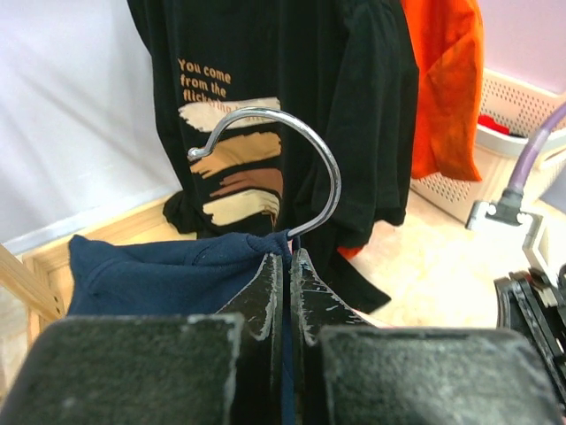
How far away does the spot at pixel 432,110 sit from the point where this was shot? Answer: Around 37.9 cm
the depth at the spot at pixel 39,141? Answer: Around 60.1 cm
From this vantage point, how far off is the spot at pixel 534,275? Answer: Around 23.4 cm
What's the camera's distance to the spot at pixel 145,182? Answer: Around 75.2 cm
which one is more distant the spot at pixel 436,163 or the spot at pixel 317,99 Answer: The spot at pixel 436,163
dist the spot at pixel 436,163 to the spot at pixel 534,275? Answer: Around 19.0 cm
